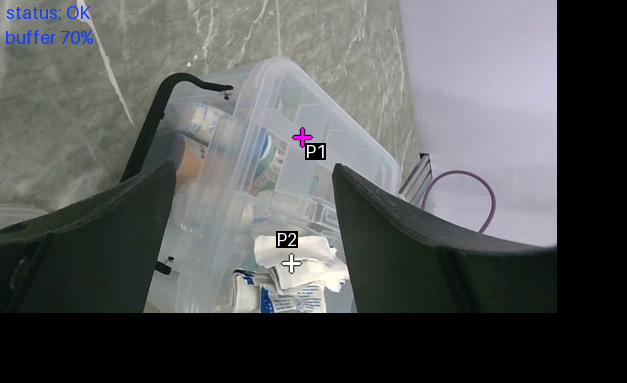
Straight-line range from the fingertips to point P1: 68 mm.
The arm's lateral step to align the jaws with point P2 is 22 mm to the right.
